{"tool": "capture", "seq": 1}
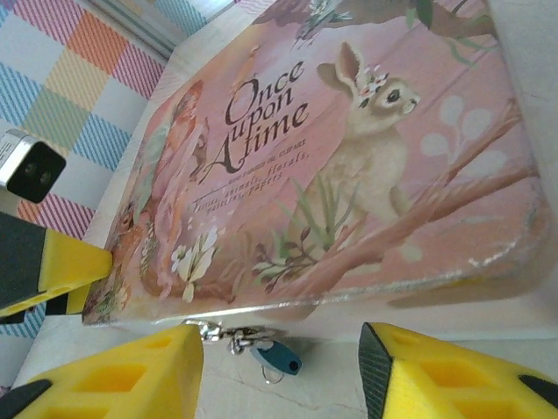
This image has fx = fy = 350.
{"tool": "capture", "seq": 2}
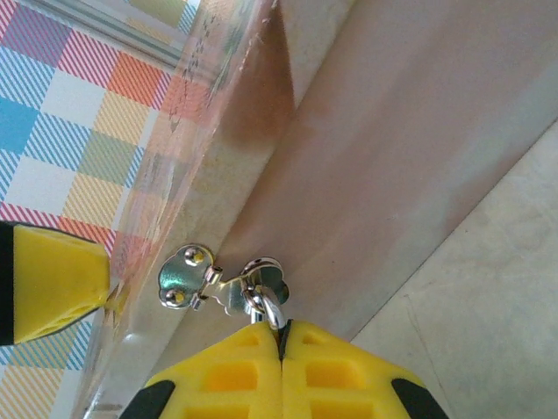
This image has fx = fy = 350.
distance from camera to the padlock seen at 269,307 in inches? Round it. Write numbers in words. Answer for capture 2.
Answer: Four inches
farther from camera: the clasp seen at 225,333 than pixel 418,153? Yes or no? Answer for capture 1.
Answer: Yes
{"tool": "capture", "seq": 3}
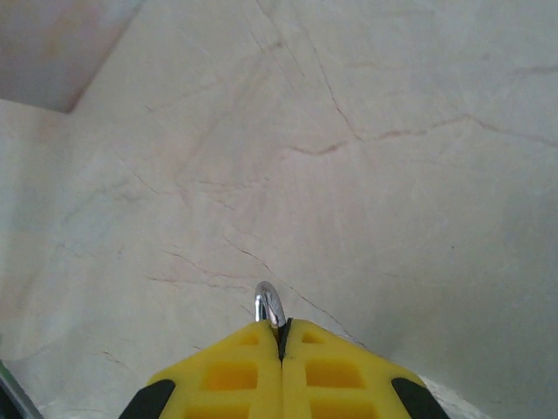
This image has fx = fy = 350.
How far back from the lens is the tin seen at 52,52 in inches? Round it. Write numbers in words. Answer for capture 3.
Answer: Nine inches
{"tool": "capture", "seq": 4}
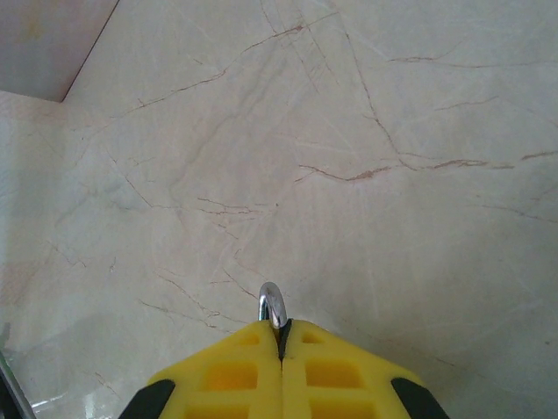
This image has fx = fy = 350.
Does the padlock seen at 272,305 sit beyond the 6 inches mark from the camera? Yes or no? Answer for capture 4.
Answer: No
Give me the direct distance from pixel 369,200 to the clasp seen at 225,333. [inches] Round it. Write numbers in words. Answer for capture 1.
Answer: Four inches
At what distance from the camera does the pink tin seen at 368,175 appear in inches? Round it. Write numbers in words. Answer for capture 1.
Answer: Four inches
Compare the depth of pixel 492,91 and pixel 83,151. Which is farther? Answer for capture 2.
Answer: Pixel 83,151
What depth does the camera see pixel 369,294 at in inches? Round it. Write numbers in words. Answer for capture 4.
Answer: Four inches
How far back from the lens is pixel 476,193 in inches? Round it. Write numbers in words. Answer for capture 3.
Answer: Four inches
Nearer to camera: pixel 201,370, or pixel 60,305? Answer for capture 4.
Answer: Pixel 201,370
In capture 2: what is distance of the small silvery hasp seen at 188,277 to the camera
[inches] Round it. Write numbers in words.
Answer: Four inches
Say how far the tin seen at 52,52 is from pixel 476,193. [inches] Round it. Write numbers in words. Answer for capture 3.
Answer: Ten inches
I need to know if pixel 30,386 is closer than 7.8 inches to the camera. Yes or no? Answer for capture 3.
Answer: No
